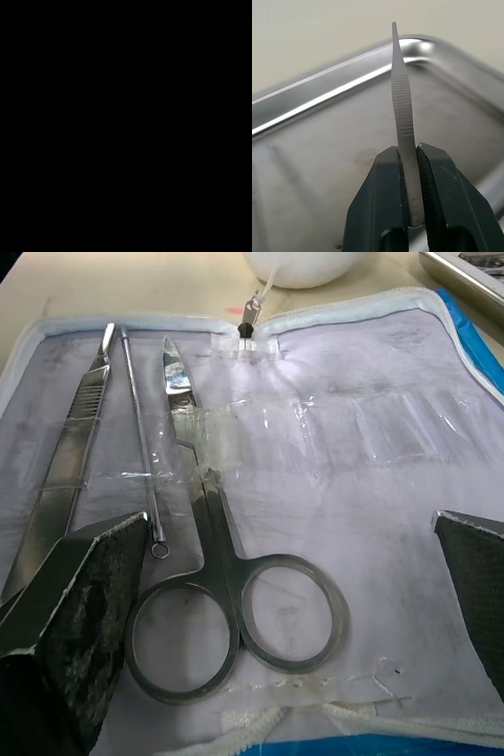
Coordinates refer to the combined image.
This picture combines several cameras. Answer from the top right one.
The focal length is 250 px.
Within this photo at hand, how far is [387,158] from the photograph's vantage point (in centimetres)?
8.2

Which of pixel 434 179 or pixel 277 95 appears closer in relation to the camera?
pixel 434 179

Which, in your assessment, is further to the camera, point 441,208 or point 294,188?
point 294,188

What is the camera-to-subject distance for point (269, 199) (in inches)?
7.34

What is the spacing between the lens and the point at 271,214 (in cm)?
17.8

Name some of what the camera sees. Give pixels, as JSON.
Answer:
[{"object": "tweezers", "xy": [401, 103]}]

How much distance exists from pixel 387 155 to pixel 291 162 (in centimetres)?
14.7

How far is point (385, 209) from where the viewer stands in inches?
2.44

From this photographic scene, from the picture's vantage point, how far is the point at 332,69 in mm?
247

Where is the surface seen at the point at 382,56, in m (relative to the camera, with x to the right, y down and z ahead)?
(0.005, -0.077, 0.272)

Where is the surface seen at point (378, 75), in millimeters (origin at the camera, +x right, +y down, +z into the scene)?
(0, -55, 271)

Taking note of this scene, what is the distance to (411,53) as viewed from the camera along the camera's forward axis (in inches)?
11.57

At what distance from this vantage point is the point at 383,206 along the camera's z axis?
6.2 cm

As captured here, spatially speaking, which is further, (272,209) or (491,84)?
(491,84)

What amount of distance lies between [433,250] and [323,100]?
0.20 meters

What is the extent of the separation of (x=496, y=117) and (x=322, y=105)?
17.1 cm

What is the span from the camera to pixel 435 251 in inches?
2.56
